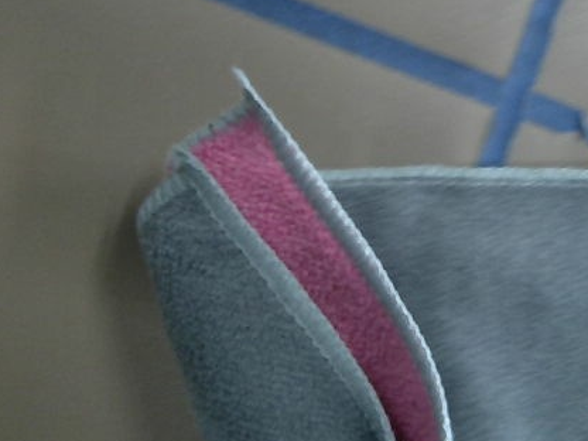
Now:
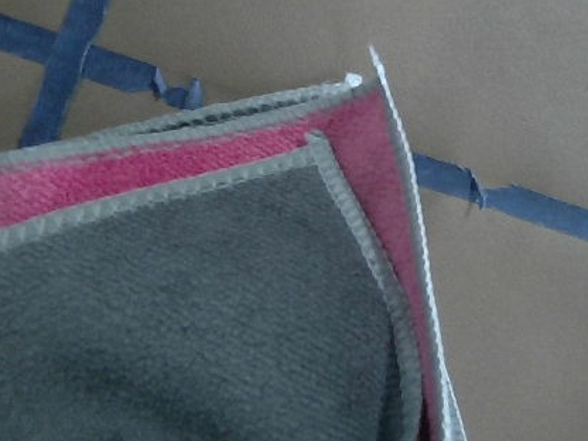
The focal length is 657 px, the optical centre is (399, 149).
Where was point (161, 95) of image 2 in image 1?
[586, 136]
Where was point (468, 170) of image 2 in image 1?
out of view
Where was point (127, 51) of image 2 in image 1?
[559, 97]
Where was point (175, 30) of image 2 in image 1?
out of view
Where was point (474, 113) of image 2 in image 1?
out of view
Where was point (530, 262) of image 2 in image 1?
out of view
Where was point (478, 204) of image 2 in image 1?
out of view
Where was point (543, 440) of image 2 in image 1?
out of view
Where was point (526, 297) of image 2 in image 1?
out of view
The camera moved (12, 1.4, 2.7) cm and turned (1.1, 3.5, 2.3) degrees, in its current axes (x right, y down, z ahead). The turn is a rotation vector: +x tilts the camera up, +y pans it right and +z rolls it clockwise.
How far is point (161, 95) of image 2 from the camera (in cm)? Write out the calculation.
In image 1: (586, 136)
Lens distortion: small
Corrected for the turn = (586, 136) rotated by (-1.1, -3.5, -2.3) degrees = (543, 142)
Shift in x = 543 − 161 = 382 px
Pixels from centre = 543 − 399 = 144 px
Depth = (focal length × move right − pixels from centre × move ahead) / shift = (657 × 12 − 144 × 2.7) / 382 = (7884 − 388.8) / 382 = 7495.2 / 382 = 19.6 cm
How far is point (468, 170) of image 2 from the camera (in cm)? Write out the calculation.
In image 1: out of view, so can't triangulate
Depth ≈ 22.1 cm
